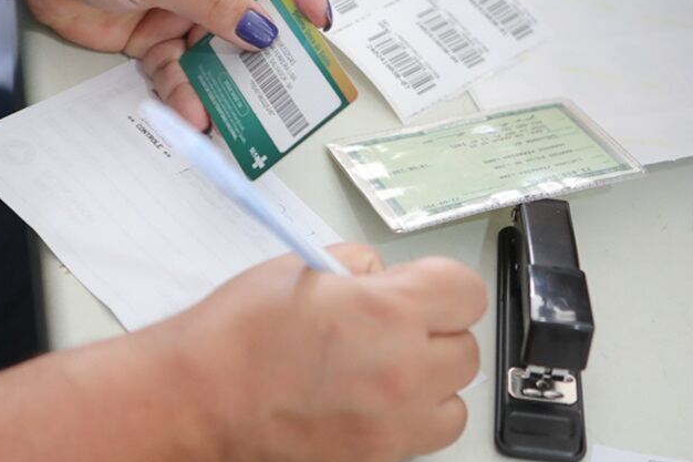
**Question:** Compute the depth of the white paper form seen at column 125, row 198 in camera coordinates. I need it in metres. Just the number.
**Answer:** 0.704

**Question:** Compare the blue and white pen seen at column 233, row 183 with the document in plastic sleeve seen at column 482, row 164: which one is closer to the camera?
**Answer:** blue and white pen

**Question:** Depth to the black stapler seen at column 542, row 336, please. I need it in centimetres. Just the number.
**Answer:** 63.7

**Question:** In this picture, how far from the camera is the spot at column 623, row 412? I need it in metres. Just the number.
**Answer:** 0.657

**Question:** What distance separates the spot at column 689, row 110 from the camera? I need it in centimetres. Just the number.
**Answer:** 76.2

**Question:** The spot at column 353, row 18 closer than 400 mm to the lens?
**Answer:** Nope.

